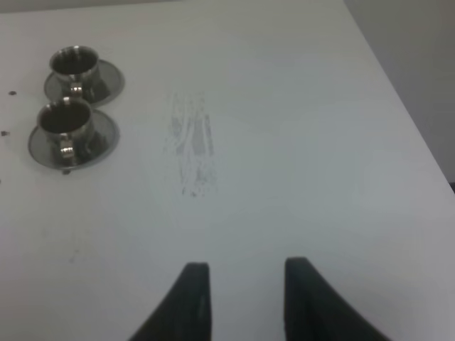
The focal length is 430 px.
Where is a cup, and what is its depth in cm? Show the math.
Position in the image: (65, 120)
Edges: (60, 100), (74, 159)
Size in the image = √((74 - 60)² + (159 - 100)²) = 61 px
Actual size ≈ 6.7 cm
Depth = focal length · actual size / size in the image = 430 · 6.7 / 61 = 47.2 cm
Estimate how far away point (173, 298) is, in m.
0.095
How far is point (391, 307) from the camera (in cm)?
37.2
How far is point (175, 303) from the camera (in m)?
0.092
